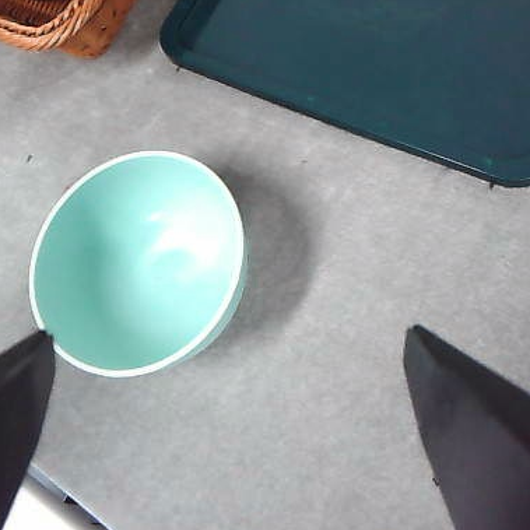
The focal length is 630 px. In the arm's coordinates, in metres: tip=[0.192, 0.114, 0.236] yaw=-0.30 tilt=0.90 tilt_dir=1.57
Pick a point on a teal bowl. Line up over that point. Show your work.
Teal bowl: pixel (139, 265)
Spot straight below the gripper: (384, 454)
Offset right in the image ≈ -0.129 m
Offset up in the image ≈ 0.105 m
Image right, in the arm's axes = (cos(yaw), sin(yaw)) = (cos(-0.30), sin(-0.30)) = (0.955, -0.296)
Image up, in the arm's axes = (-sin(yaw), cos(yaw)) = (0.296, 0.955)
Move = offset right × image right + offset up × image up = -0.129 × (0.955, -0.296) + 0.105 × (0.296, 0.955) = (-0.092, 0.138) m
Target = tip + move = (0.192, 0.114) + (-0.092, 0.138) = (0.100, 0.252) m
Distance to move = √((-0.092)² + 0.138²) = 0.166 m
Already lined up (within 0.02 m)? 0.166 ≥ 0.02, so no
